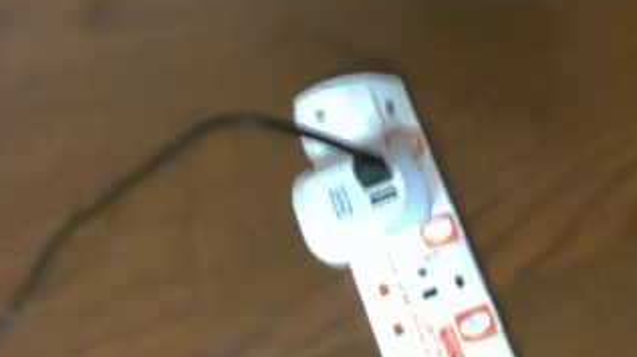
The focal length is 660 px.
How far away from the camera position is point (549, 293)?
14.17 inches

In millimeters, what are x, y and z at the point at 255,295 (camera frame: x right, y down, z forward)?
(-35, 68, 391)

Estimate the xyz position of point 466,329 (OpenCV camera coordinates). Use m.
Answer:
(0.079, 0.080, 0.339)

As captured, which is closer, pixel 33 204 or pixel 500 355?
pixel 500 355

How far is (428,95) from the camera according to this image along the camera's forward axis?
0.41 metres

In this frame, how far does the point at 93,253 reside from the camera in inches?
16.39

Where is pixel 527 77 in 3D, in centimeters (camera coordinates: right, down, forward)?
(13.2, -6.4, 39.9)

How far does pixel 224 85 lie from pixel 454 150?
0.15 metres

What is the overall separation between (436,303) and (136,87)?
0.24 m

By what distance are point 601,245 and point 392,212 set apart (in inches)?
5.23

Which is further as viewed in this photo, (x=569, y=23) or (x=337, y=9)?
(x=337, y=9)

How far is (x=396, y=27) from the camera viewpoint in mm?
424

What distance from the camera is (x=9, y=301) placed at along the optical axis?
1.367 feet

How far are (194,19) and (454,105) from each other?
18.2cm

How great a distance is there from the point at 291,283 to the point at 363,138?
0.311 ft

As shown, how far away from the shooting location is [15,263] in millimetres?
423

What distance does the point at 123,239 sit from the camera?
1.363 ft

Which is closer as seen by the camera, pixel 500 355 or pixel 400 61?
pixel 500 355

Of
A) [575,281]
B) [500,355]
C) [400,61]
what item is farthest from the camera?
[400,61]

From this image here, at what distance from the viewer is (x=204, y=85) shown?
0.44 meters

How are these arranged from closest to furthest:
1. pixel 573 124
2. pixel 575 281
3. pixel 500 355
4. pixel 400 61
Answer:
pixel 500 355, pixel 575 281, pixel 573 124, pixel 400 61

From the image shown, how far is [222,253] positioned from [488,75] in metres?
0.20

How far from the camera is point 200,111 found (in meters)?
0.43
